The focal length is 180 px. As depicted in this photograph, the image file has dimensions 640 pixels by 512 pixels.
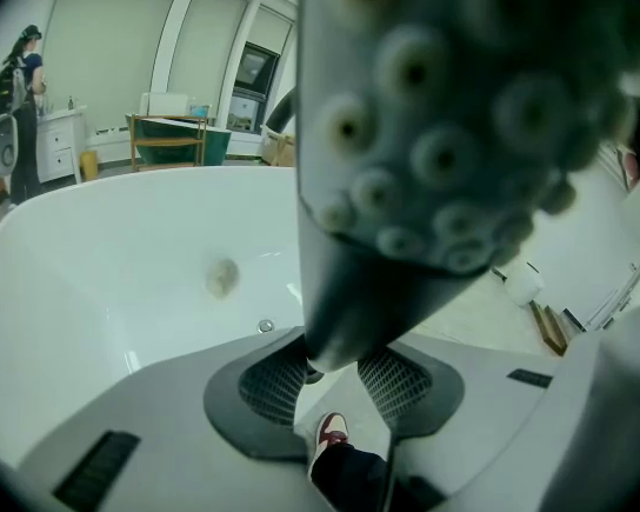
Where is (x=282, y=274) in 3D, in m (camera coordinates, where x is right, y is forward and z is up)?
(-0.189, 0.897, -0.097)

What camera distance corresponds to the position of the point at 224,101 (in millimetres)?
1845

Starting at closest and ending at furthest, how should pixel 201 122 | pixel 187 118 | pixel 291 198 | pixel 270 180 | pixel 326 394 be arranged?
pixel 326 394, pixel 270 180, pixel 291 198, pixel 187 118, pixel 201 122

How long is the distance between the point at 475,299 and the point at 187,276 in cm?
234.2

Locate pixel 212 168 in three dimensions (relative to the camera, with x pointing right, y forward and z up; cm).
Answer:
(-41.2, 57.2, 32.4)

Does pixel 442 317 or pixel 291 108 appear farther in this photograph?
pixel 442 317

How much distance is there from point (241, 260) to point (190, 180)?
42.9 cm

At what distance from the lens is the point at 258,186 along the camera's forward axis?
2.440 feet

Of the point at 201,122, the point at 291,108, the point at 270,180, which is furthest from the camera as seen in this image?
the point at 201,122

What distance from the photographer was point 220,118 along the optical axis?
1995mm

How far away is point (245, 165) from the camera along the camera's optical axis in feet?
8.45

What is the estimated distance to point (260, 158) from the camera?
9.455ft

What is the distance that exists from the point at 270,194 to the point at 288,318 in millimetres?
574

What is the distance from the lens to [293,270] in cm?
94.1

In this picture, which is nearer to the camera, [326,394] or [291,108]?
[291,108]

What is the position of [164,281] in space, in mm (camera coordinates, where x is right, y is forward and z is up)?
(-607, 570, -110)

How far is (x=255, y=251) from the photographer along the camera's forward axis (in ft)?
2.90

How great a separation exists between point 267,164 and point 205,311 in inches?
111.19

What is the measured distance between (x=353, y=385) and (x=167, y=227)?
937 mm

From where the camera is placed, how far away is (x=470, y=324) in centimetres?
115.1

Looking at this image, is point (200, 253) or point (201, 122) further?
point (201, 122)

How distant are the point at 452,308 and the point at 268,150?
129.41 inches

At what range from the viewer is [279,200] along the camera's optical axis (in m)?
0.86
